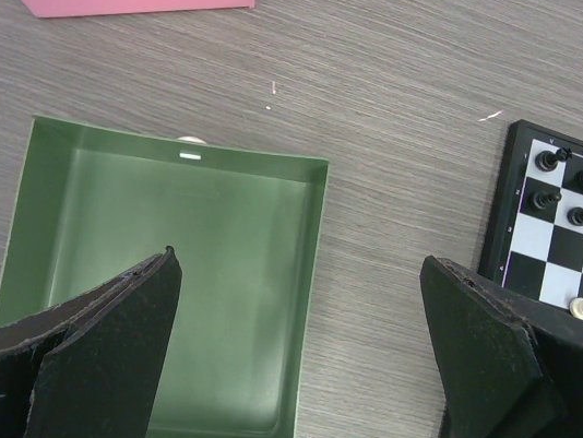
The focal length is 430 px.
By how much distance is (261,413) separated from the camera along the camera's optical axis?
0.310m

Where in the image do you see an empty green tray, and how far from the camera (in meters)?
(313, 237), 0.295 meters

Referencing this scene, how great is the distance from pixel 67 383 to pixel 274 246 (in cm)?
24.8

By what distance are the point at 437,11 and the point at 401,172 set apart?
0.149 meters

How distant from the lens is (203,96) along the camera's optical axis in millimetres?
337

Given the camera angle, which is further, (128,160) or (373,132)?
(373,132)

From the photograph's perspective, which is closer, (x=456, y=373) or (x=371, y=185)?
(x=456, y=373)

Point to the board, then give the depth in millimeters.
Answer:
[513, 216], 331 millimeters

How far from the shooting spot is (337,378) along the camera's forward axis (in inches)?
12.57

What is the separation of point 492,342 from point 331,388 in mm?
245

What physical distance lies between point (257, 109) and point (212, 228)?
10.0cm

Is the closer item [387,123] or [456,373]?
[456,373]

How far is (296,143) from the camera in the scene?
33.9cm

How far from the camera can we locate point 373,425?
0.317 meters

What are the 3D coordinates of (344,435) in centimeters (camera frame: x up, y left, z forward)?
(-16.0, -3.9, 31.4)

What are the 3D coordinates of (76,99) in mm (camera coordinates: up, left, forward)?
(90, 161, 328)

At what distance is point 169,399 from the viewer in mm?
306

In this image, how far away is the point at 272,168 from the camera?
30.6 cm

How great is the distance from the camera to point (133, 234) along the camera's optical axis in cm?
31.9
